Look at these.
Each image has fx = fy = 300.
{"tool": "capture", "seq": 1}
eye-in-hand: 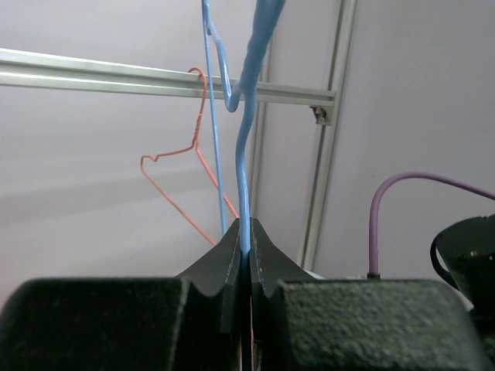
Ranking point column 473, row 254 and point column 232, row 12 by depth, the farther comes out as point column 232, row 12.
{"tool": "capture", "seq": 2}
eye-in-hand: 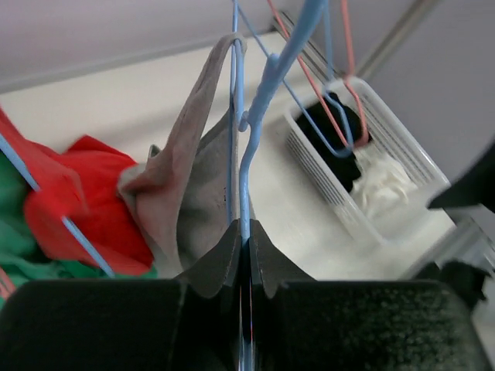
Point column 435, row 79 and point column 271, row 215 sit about 20.4 inches from each other.
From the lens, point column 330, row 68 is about 31.8 inches away.
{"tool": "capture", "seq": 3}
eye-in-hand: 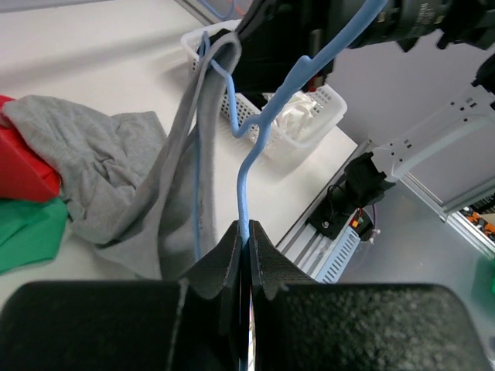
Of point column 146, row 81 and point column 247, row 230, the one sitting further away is point column 146, row 81.
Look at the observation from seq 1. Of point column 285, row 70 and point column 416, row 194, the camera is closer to point column 416, row 194.
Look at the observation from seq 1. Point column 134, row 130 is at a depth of 26.6 inches.
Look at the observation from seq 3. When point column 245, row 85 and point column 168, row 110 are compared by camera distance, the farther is point column 168, row 110.
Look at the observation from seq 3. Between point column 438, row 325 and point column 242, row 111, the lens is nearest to point column 438, row 325.
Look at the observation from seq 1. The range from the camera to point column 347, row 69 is 26.0 inches.
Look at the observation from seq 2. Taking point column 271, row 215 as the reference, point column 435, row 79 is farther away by 4.0 inches.
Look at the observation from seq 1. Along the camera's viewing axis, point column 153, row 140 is 28.2 inches out.
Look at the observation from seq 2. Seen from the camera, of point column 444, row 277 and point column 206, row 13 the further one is point column 206, row 13.
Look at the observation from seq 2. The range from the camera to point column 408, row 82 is 30.2 inches.
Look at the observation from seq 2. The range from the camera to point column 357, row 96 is 28.3 inches.
